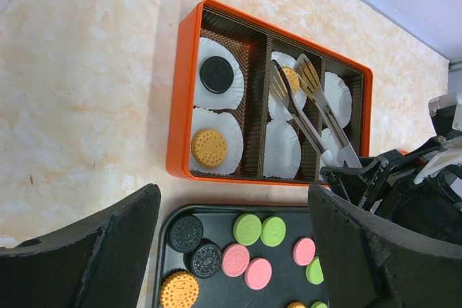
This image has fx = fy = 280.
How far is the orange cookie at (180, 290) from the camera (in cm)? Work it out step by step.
True span ≈ 4.8 cm
Opposite edges: (160, 290), (198, 290)
Span in pixels = 198 - 160 = 38 px
Depth = focal length · true span / span in pixels = 280 · 4.8 / 38 = 35.4 cm
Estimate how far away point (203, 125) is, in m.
0.351
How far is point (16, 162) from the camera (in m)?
0.259
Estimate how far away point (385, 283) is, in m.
0.074
